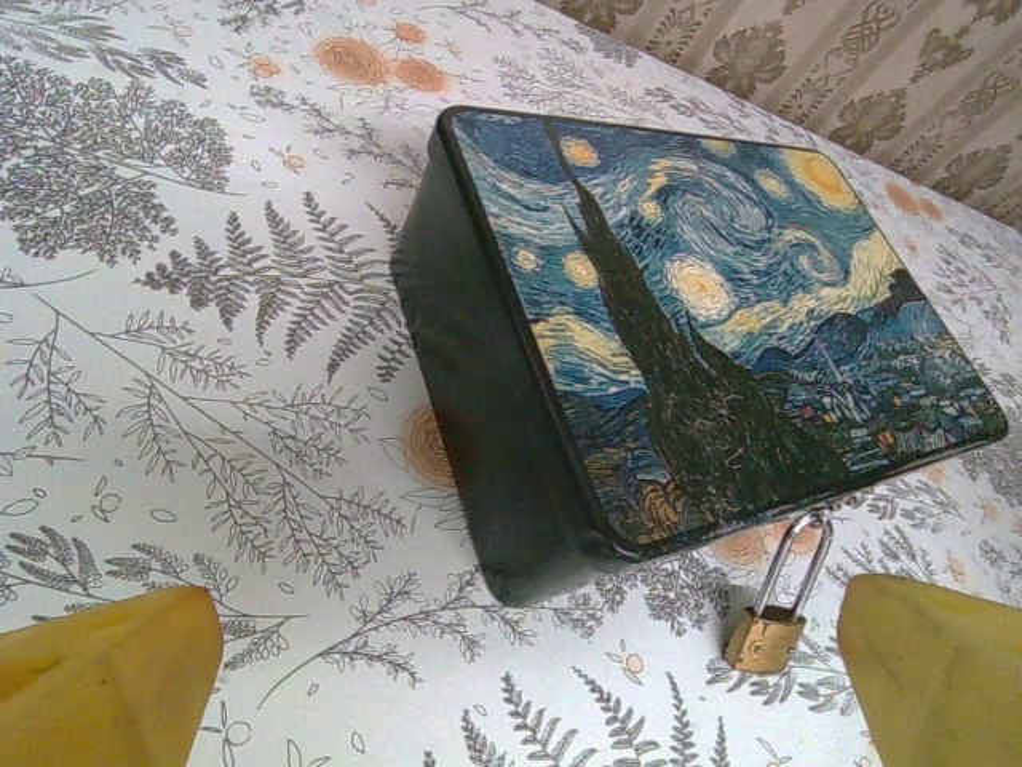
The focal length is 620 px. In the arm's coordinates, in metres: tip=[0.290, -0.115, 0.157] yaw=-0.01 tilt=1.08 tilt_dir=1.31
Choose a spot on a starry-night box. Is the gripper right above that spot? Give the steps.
Starry-night box: pixel (679, 347)
Spot straight below the gripper: (346, 706)
Gap right in the image: about 0.086 m
Gap up in the image: about 0.108 m
Image right, in the arm's axes = (cos(yaw), sin(yaw)) = (cos(-0.01), sin(-0.01)) = (1.000, -0.010)
Image up, in the arm's axes = (-sin(yaw), cos(yaw)) = (0.010, 1.000)
Move = gap right * image right + gap up * image up = 0.086 * (1.000, -0.010) + 0.108 * (0.010, 1.000) = (0.087, 0.107) m
Goal = tip + move = (0.290, -0.115) + (0.087, 0.107) = (0.377, -0.008) m
Length of the move = sqrt(0.087^2 + 0.107^2) = 0.138 m
Lined up (within 0.02 m)? 0.138 >= 0.02, so no
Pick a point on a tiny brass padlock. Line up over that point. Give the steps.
Tiny brass padlock: pixel (764, 639)
Spot straight below the gripper: (346, 706)
Gap right in the image: about 0.164 m
Gap up in the image: about 0.027 m
Image right, in the arm's axes = (cos(yaw), sin(yaw)) = (cos(-0.01), sin(-0.01)) = (1.000, -0.010)
Image up, in the arm's axes = (-sin(yaw), cos(yaw)) = (0.010, 1.000)
Move = gap right * image right + gap up * image up = 0.164 * (1.000, -0.010) + 0.027 * (0.010, 1.000) = (0.164, 0.025) m
Goal = tip + move = (0.290, -0.115) + (0.164, 0.025) = (0.454, -0.090) m
Length of the move = sqrt(0.164^2 + 0.025^2) = 0.166 m
Lined up already (within 0.02 m)? 0.166 >= 0.02, so no
